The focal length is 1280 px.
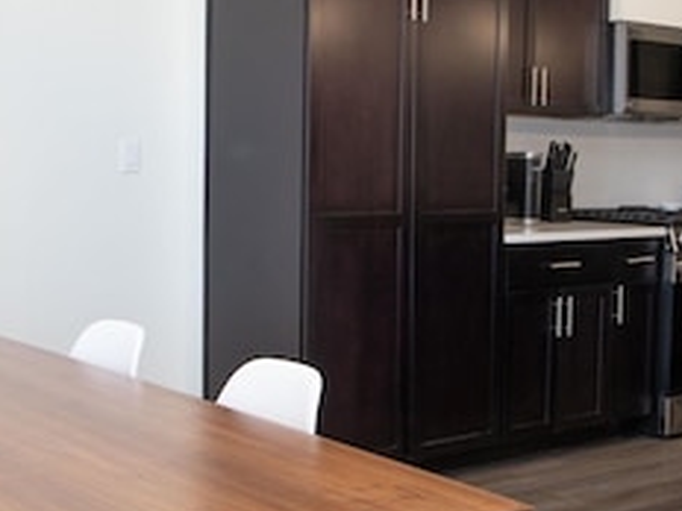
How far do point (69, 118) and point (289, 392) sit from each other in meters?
2.31

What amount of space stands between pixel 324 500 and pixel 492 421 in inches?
124

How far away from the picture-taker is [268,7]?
416cm

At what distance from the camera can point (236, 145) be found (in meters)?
4.33

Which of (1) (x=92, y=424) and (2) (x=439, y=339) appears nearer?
(1) (x=92, y=424)

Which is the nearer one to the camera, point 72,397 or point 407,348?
point 72,397

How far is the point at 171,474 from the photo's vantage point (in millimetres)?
1672

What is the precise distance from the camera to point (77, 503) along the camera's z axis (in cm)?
153

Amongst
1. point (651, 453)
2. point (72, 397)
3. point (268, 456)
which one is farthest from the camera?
point (651, 453)

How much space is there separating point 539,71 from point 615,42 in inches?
16.6

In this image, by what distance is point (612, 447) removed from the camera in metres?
5.02

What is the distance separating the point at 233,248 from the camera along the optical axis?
4351 millimetres

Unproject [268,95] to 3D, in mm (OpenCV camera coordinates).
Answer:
(-234, -523, 4173)

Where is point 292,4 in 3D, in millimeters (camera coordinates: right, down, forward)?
(-153, -799, 4058)

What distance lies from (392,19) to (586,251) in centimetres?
126

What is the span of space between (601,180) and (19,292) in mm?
2723

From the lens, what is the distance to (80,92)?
422 cm

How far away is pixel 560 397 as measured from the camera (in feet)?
15.9

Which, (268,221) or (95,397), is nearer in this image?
(95,397)

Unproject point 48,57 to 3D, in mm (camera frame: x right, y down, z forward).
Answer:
(-944, -642, 4151)

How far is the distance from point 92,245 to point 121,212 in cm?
15

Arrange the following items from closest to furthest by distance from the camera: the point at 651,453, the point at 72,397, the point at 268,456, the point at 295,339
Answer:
the point at 268,456, the point at 72,397, the point at 295,339, the point at 651,453

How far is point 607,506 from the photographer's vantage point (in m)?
4.17
